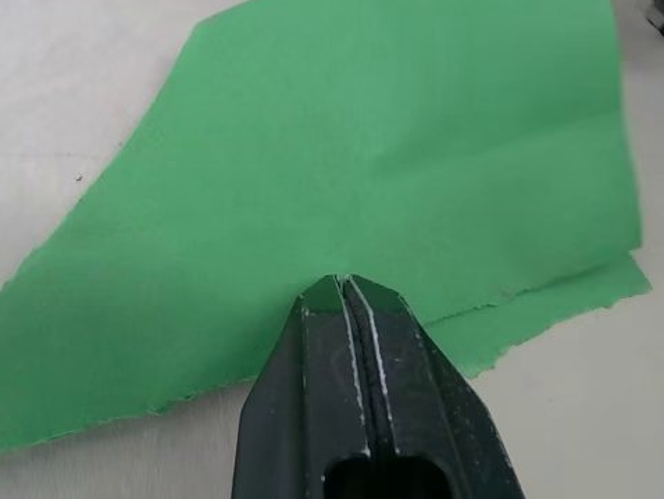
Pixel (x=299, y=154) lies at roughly 0.11 m from the camera.
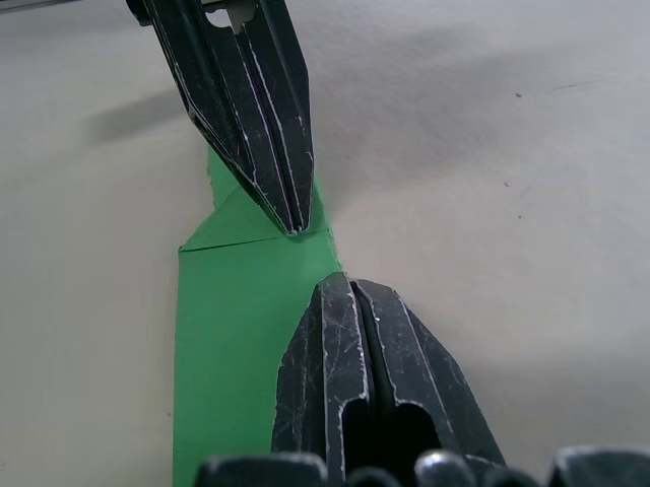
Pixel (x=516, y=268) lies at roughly 0.11 m from the camera.
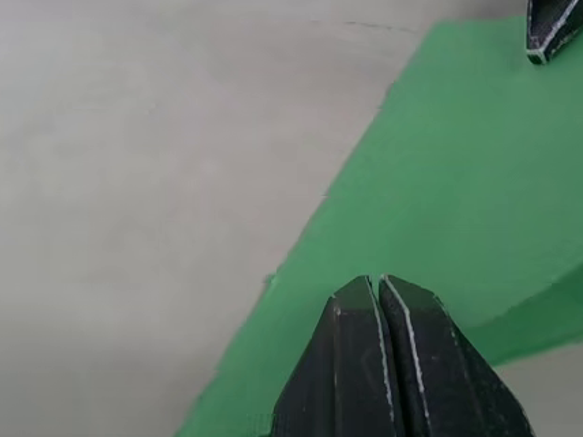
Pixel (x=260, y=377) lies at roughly 0.10 m from the camera.
